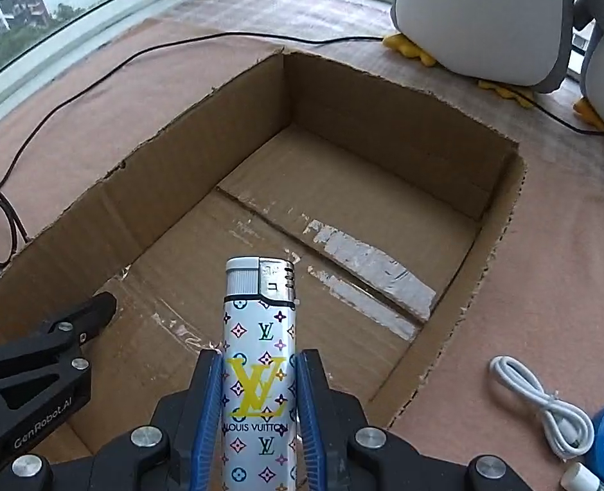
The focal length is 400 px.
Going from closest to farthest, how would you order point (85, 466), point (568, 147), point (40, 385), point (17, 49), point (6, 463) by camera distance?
point (85, 466) < point (6, 463) < point (40, 385) < point (568, 147) < point (17, 49)

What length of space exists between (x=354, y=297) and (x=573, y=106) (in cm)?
31.6

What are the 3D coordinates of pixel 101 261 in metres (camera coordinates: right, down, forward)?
(-0.112, 0.009, 0.202)

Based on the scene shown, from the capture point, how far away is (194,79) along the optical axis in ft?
1.085

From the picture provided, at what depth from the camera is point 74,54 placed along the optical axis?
382mm

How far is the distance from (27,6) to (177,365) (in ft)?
1.527

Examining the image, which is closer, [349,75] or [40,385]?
[40,385]

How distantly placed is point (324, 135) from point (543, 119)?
0.700 feet

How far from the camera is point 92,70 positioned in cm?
36.3

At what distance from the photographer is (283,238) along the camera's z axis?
0.228 m

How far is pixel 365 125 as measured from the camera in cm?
24.2

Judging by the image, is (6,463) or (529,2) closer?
(6,463)

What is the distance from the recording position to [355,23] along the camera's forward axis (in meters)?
0.391

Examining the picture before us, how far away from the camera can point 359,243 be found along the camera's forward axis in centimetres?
22.4

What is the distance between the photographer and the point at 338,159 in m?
0.259

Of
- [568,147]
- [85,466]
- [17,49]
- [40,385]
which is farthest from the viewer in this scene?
[17,49]

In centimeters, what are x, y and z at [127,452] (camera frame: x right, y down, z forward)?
(-3.4, 4.2, 6.6)

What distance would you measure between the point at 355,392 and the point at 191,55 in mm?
344

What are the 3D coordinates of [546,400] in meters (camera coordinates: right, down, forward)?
(0.126, 0.075, 0.162)

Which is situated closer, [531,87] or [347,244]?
[347,244]

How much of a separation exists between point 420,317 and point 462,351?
31 millimetres

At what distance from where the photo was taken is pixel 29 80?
0.354 m

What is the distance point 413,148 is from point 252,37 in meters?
0.241
